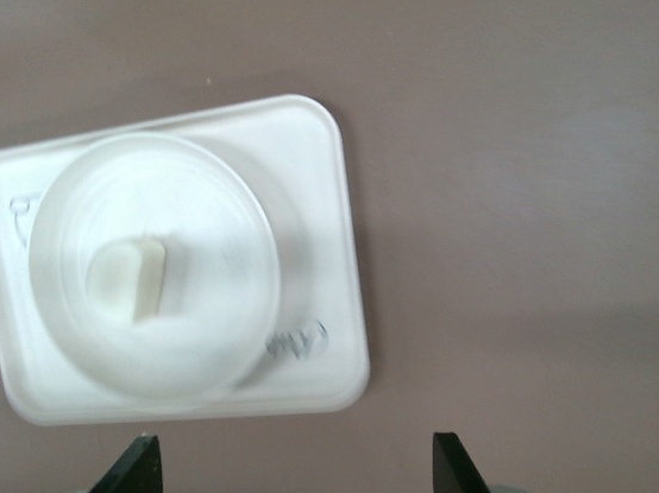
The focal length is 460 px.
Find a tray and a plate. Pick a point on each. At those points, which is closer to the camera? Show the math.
Tray: at (314, 144), depth ≈ 31.3 cm
Plate: at (219, 346), depth ≈ 35.1 cm
Depths: 31.3 < 35.1
Answer: tray
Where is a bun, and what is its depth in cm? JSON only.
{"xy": [129, 277], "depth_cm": 31.3}
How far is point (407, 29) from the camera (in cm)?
29.7
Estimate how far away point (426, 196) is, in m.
0.310
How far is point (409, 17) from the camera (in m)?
0.296
